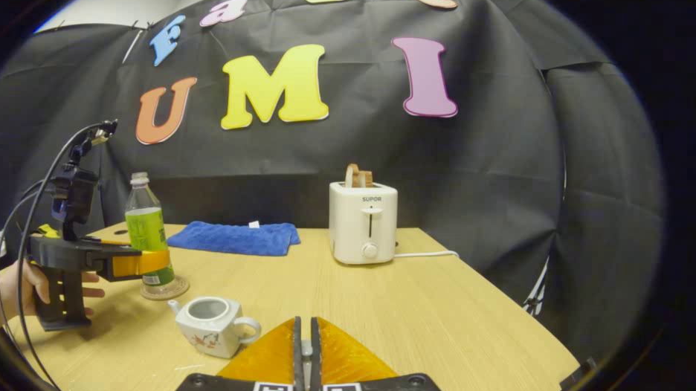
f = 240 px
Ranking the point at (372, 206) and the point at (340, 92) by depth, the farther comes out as the point at (340, 92).
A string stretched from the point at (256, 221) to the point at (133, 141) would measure 30.8 in.
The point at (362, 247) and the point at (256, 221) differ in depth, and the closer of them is the point at (362, 247).
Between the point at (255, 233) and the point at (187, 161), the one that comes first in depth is the point at (255, 233).
